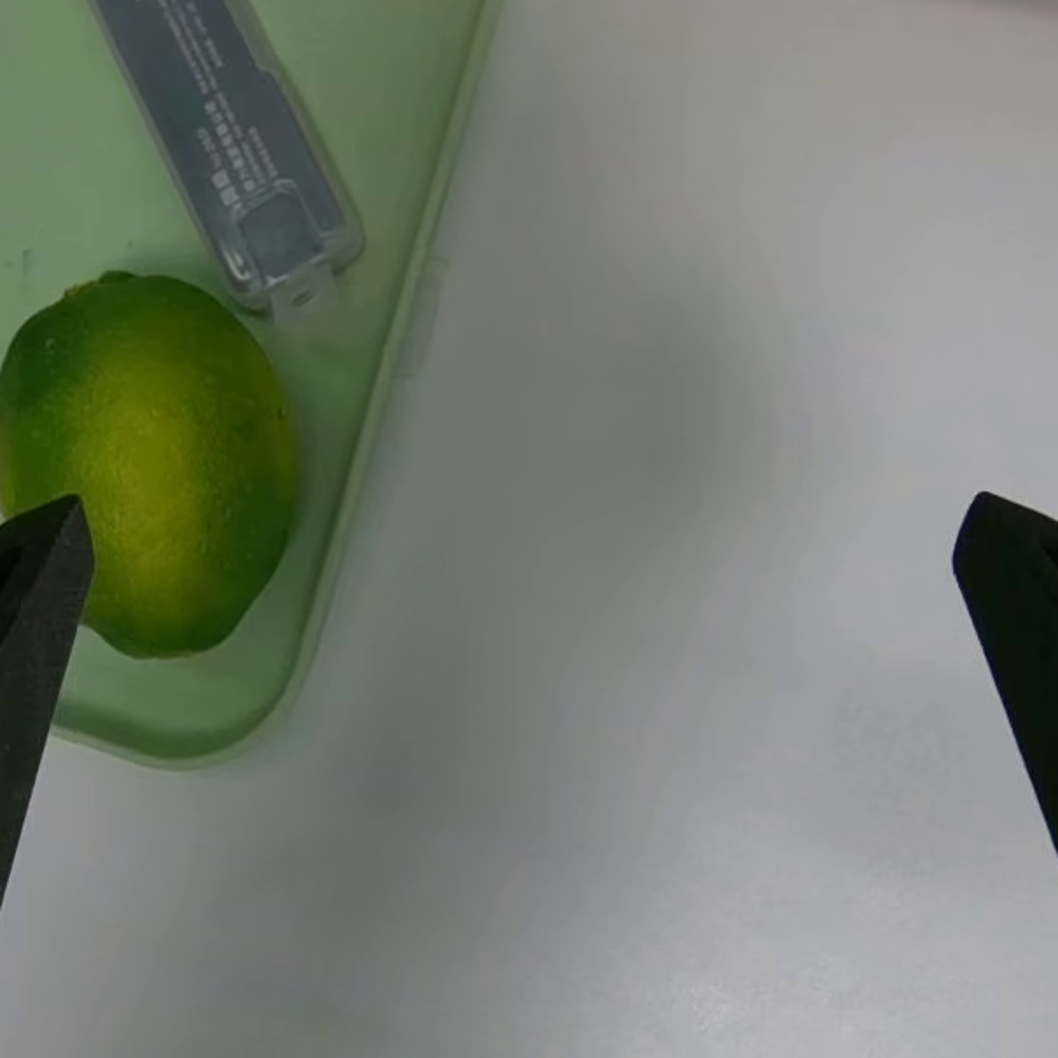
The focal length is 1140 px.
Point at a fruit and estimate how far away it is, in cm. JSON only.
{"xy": [137, 401], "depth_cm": 22.9}
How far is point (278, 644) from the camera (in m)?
0.28
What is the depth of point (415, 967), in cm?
27.7
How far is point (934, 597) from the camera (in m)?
0.26
